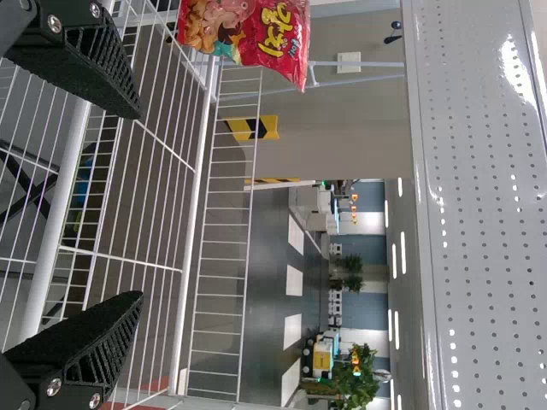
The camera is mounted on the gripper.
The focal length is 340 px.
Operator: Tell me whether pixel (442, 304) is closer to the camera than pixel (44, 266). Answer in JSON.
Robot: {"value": false}
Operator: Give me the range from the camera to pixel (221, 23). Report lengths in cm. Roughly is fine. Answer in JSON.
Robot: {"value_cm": 52}
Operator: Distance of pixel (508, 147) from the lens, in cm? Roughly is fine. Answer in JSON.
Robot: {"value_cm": 48}
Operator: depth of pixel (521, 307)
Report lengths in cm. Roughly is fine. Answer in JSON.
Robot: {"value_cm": 42}
